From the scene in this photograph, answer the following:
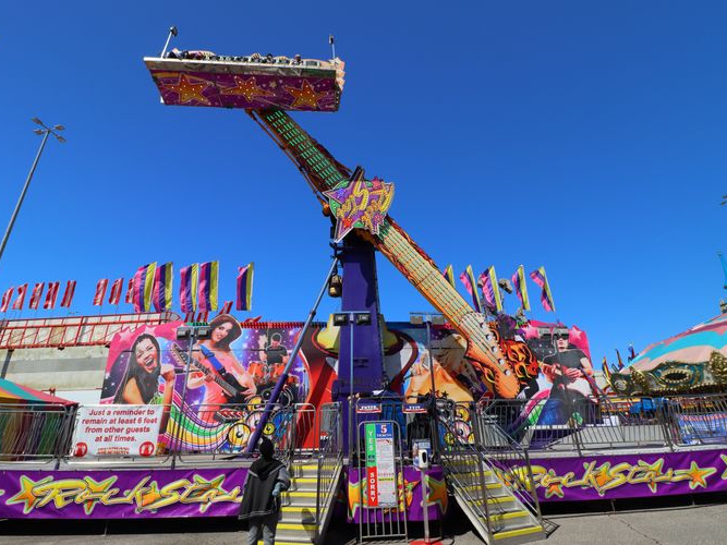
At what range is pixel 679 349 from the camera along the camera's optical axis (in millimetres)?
19627

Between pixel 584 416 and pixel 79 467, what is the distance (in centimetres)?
1378

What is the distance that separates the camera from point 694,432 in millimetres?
10356

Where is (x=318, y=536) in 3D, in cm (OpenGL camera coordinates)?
(-85, -499, -683)

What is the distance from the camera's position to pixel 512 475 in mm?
8541

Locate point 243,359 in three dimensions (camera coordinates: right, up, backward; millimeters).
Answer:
(-6511, -4689, -19617)

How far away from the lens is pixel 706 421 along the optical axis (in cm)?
1064

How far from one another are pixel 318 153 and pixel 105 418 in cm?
1393

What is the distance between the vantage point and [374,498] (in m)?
7.71

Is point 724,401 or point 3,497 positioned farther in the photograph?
point 724,401

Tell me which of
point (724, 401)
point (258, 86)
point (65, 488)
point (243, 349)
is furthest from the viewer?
point (243, 349)

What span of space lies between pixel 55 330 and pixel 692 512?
46830 millimetres

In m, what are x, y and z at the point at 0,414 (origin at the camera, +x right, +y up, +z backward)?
(-8.94, -3.50, -8.89)

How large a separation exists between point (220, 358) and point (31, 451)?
10869 mm

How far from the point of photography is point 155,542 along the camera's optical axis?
301 inches

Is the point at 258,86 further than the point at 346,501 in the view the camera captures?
Yes

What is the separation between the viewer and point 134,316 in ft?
134

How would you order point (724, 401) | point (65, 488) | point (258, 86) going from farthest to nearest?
point (258, 86) > point (724, 401) > point (65, 488)

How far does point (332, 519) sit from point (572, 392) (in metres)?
18.5

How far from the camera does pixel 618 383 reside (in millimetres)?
22032

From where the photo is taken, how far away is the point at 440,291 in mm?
16898

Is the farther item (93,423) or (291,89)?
(291,89)

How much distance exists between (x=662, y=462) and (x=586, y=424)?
2.06 metres
